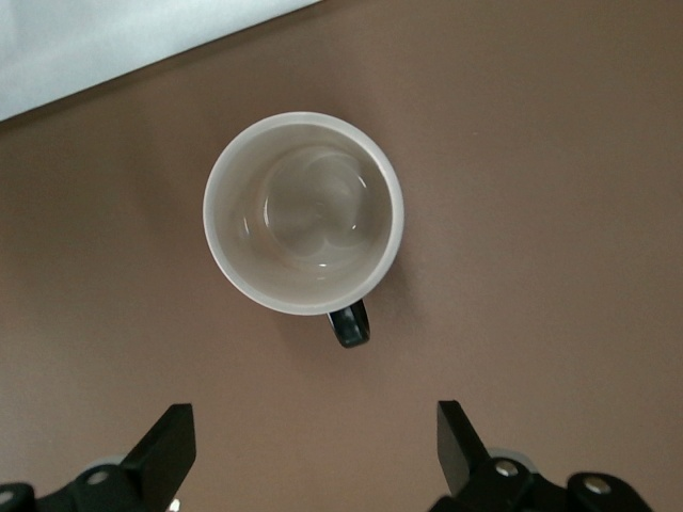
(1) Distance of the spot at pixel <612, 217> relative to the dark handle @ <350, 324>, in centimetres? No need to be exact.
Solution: approx. 19 centimetres
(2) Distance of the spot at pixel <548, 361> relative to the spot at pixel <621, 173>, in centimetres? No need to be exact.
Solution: approx. 14 centimetres
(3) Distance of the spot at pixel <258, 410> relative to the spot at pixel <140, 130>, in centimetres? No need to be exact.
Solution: approx. 21 centimetres
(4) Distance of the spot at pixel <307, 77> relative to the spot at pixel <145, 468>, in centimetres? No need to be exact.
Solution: approx. 24 centimetres
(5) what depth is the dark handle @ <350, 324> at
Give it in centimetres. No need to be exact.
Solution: approx. 22 centimetres
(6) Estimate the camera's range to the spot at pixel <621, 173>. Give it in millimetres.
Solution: approx. 271 millimetres
